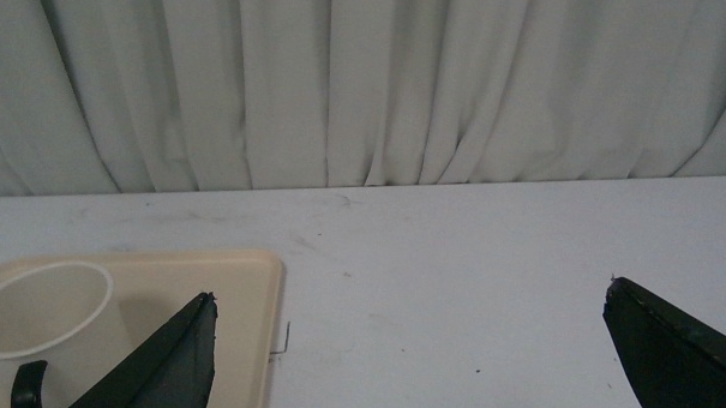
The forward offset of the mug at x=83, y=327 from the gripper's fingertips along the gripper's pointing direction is 152 millimeters.
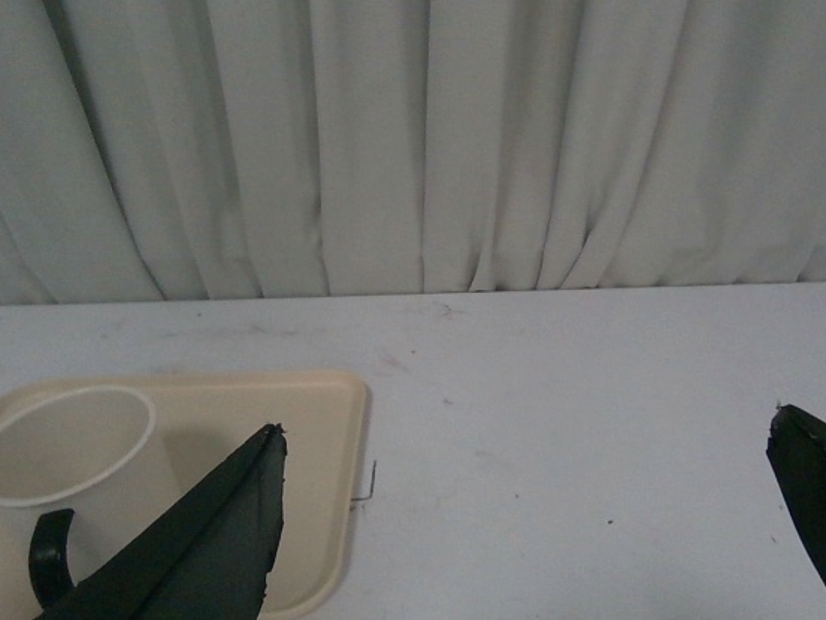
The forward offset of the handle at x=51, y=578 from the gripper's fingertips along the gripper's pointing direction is 104 millimeters.
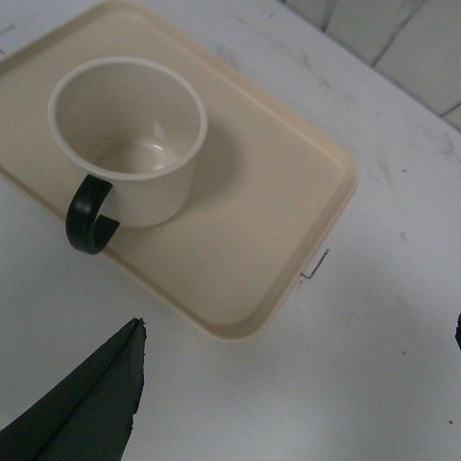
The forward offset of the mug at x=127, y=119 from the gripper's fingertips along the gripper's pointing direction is 233 millimeters.
